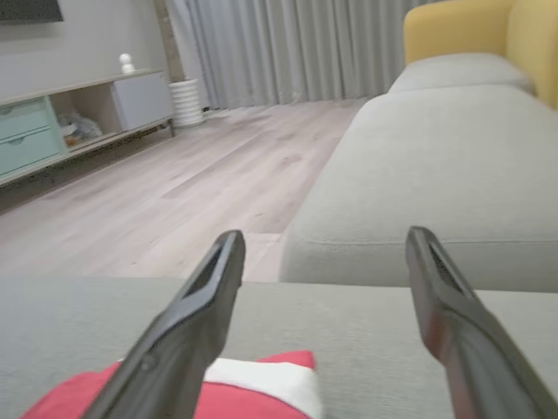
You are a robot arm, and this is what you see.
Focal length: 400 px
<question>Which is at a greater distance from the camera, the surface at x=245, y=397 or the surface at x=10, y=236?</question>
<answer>the surface at x=10, y=236</answer>
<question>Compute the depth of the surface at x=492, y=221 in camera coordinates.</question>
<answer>0.49m</answer>
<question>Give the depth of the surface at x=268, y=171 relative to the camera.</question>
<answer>1.95m</answer>
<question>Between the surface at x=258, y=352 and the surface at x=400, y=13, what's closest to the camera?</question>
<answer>the surface at x=258, y=352</answer>
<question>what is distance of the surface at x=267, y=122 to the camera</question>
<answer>3.01m</answer>
